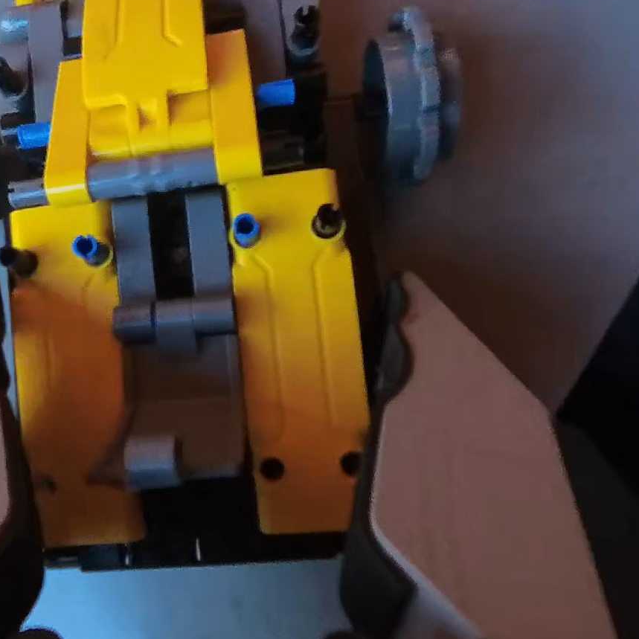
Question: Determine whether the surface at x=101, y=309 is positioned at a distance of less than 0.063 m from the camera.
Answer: No

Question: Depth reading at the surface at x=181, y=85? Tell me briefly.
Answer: The surface at x=181, y=85 sits 0.108 m from the camera.

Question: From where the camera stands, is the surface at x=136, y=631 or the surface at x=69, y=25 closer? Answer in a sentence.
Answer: Out of the surface at x=136, y=631 and the surface at x=69, y=25, closest to the camera is the surface at x=69, y=25.

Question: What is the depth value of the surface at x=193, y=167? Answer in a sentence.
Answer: The camera sees the surface at x=193, y=167 at a depth of 0.106 m.

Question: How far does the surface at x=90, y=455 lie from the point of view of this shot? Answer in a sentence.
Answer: The camera is separated from the surface at x=90, y=455 by 0.114 m.

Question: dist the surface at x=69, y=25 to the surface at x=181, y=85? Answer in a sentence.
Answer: The Euclidean distance from the surface at x=69, y=25 to the surface at x=181, y=85 measures 0.045 m.

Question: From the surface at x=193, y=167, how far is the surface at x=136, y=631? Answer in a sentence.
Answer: Going straight from the surface at x=193, y=167 to the surface at x=136, y=631 covers 0.123 m.

